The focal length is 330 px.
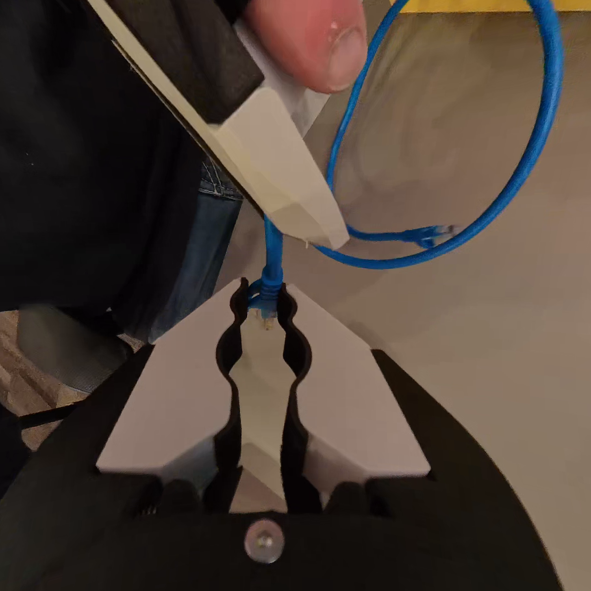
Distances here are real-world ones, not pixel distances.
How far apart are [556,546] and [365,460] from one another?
11.33 inches

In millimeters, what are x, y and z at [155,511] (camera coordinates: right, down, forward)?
(-27, 41, 57)

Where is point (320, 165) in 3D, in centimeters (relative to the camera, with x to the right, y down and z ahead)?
(2.0, -11.9, 31.4)

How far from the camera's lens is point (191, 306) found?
0.399m

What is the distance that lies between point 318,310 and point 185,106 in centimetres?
7.0

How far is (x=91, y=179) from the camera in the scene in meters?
0.282

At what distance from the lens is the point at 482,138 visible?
26.6 cm

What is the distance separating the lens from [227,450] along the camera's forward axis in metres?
0.069

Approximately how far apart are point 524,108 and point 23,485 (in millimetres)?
334

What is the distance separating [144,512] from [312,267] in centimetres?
27.5

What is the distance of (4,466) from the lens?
213 millimetres

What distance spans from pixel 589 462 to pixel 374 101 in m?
0.314

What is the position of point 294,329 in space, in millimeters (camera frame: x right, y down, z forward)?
(-1, 11, 103)

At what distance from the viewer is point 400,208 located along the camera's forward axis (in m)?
0.288

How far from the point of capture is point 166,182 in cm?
34.7

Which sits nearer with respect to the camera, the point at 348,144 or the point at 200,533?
the point at 200,533

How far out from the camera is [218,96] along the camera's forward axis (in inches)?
2.61

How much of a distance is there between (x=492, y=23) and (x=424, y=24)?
0.155ft

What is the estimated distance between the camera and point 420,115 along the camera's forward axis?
0.283 metres
